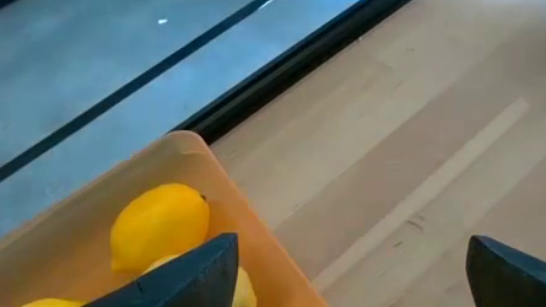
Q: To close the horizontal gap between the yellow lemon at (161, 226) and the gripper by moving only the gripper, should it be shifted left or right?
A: left
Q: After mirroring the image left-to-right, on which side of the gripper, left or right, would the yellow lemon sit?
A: right
